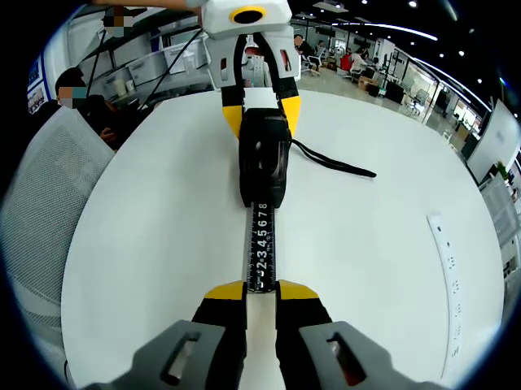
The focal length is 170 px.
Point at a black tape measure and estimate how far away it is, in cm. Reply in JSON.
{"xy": [261, 278], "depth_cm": 12.3}
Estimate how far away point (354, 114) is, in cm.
35.3
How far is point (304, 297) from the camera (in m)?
0.079
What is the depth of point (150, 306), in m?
0.115
